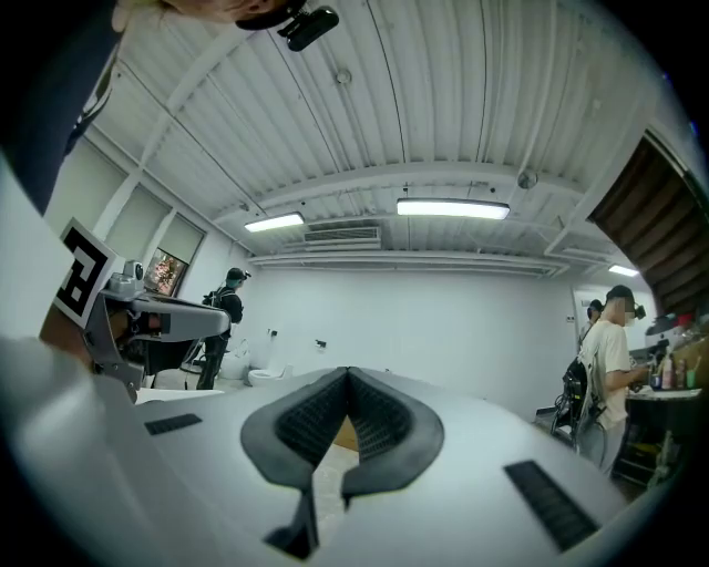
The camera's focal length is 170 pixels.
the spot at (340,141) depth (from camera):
4 feet
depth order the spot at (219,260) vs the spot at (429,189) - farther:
the spot at (219,260)
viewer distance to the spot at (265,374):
7 feet
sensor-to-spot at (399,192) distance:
6 feet
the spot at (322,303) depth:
10 feet
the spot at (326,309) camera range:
10 feet
